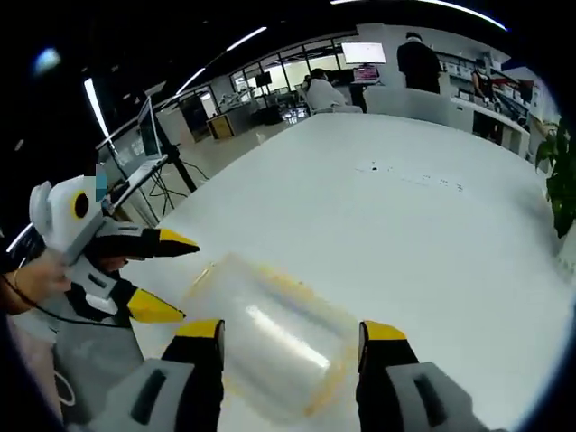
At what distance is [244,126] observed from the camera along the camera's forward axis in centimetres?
403.1

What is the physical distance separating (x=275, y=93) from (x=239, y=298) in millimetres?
4992

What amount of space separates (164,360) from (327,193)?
1.180 feet

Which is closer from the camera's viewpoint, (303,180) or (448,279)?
(448,279)

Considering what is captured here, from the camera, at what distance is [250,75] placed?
436.6 centimetres

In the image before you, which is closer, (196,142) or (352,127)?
(352,127)

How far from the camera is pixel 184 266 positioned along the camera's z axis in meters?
0.316

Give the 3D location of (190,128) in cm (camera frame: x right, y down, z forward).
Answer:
(-290.0, -267.7, 474.7)

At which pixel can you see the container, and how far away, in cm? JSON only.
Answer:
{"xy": [270, 329], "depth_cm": 19.6}

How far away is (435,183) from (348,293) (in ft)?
1.032

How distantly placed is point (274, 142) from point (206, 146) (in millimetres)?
4242

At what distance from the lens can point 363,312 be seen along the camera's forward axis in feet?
0.603

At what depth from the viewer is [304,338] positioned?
179 mm

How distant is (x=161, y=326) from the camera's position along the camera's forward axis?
0.221 m

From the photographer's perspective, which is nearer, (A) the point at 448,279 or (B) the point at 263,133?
(A) the point at 448,279

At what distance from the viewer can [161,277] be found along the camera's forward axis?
0.308 metres

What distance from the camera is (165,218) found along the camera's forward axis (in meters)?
0.503

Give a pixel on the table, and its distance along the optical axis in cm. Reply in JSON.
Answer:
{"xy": [432, 207], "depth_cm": 26.8}

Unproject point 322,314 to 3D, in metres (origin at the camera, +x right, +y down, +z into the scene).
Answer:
(0.040, 0.113, 0.196)
